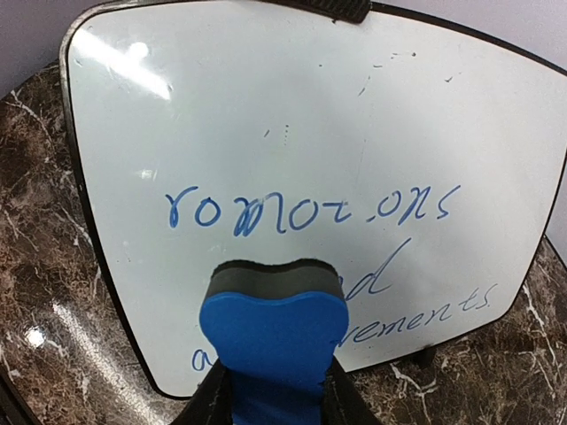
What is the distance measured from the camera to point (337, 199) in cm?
17.0

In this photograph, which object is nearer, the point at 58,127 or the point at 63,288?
the point at 63,288

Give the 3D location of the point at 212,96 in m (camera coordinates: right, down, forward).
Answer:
(-0.030, -0.055, 0.134)

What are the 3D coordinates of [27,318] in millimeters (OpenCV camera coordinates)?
(-269, 114, 238)

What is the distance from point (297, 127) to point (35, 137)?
375mm

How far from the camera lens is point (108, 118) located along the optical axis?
12.8cm

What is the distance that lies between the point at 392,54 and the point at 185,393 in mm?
293

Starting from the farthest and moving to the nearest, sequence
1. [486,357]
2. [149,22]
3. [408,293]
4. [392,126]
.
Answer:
[486,357], [408,293], [392,126], [149,22]

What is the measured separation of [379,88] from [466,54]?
0.238 feet

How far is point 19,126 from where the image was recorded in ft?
1.023

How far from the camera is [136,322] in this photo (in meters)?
0.183

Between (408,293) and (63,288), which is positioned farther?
(63,288)

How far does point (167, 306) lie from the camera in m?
0.181

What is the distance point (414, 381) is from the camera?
0.943 feet

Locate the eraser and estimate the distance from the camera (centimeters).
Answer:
(270, 328), 7.5 centimeters

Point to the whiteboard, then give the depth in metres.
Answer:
(293, 133), 0.149 metres

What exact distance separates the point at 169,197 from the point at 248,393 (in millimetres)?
105

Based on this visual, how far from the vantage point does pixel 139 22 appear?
112 millimetres

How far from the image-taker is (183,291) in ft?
0.584
